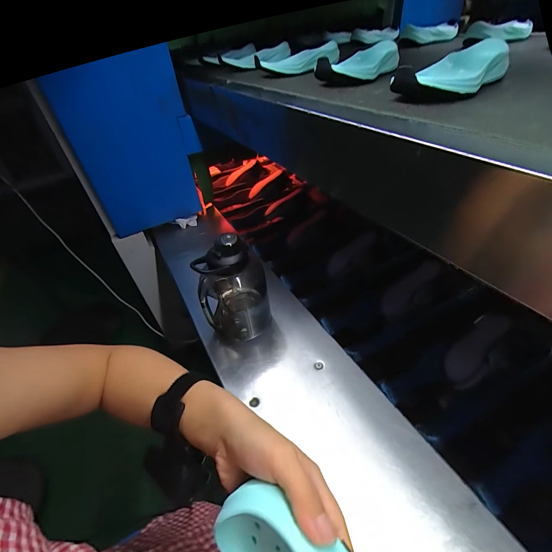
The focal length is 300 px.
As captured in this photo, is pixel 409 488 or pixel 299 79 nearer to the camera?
pixel 409 488

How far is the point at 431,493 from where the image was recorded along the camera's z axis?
1.314 feet

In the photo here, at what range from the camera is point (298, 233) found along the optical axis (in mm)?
983

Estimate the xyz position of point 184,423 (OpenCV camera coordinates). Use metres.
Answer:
(-0.082, 0.133, 0.266)

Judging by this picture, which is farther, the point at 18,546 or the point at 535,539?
the point at 535,539

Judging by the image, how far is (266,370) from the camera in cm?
57.1

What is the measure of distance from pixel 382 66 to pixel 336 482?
0.656 meters

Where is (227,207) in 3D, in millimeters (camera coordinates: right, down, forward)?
(-206, -290, 1255)

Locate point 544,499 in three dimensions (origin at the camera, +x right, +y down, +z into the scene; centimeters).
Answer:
(38.7, 32.2, 42.6)

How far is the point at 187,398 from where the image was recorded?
270 millimetres

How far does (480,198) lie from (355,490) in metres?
0.530

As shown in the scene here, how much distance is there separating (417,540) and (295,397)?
0.783 feet

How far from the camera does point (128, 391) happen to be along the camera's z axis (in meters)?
0.316

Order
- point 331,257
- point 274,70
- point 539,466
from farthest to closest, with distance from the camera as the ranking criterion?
point 331,257
point 274,70
point 539,466

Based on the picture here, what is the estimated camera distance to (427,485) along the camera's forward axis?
40.7 centimetres

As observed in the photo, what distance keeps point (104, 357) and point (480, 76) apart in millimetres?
537

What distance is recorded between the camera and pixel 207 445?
252 mm

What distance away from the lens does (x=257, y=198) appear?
120.9cm

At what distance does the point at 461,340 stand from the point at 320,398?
330mm

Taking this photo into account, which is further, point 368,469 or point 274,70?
point 274,70

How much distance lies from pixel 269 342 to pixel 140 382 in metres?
0.329

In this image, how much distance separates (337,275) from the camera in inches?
32.70

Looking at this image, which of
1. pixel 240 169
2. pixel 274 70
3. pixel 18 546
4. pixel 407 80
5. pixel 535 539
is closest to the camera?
pixel 18 546
